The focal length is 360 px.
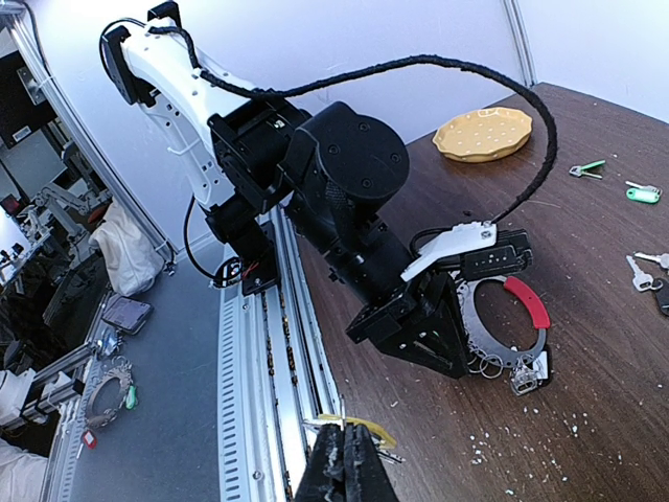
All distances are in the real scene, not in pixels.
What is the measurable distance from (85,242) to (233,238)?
0.992 metres

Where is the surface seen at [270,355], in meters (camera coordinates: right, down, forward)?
(-0.091, 0.140, 0.446)

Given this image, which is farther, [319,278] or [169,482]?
[319,278]

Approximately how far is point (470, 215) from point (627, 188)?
24.1 cm

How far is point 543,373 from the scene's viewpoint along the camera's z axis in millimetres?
274

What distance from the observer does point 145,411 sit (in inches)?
17.58

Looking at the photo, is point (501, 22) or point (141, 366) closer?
point (141, 366)

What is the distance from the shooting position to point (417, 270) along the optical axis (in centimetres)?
25.8

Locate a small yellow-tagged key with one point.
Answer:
(382, 432)

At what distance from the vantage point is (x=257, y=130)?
0.881ft

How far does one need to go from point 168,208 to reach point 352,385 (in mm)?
624

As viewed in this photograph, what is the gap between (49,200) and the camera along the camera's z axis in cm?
101.1

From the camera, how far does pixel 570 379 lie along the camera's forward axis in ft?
0.853

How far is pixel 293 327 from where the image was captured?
1.531 ft

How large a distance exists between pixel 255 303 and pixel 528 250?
418 mm

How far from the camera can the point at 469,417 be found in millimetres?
281

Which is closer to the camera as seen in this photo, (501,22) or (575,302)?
(575,302)

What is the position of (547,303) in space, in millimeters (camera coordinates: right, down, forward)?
(219, 59, 328)
